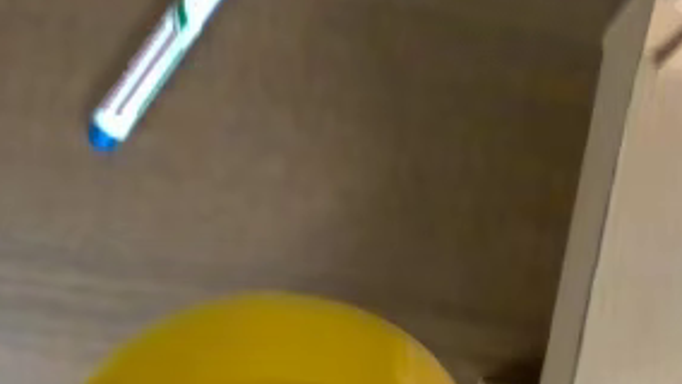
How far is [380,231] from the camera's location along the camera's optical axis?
1.089 ft

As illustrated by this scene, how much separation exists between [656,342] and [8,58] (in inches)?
11.01

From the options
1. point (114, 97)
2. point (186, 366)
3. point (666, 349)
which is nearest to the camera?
point (186, 366)

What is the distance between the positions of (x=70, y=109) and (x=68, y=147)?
0.055ft

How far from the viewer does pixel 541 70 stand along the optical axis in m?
0.327

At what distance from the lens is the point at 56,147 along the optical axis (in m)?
0.336

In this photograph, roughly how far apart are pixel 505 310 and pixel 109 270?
17.1 centimetres

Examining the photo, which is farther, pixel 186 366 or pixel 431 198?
pixel 431 198

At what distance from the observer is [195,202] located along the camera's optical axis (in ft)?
1.098

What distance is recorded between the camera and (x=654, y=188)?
0.821 ft

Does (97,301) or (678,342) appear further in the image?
(97,301)

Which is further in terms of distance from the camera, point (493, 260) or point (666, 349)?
point (493, 260)

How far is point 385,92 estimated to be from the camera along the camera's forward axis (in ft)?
1.083

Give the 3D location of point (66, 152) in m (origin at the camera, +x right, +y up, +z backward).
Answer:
(-0.121, 0.017, -0.336)

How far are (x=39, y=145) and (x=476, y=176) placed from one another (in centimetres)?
19.0

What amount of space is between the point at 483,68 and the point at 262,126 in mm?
95

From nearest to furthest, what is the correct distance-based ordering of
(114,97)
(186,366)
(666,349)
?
(186,366) → (666,349) → (114,97)

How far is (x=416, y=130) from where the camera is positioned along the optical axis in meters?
0.330

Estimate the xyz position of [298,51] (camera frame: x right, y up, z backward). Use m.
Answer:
(-0.018, 0.059, -0.331)

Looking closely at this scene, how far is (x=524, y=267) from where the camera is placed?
330 millimetres

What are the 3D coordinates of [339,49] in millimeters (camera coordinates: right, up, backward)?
(-1, 60, -330)

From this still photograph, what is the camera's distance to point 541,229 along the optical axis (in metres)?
0.329

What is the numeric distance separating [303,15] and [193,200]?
0.302ft
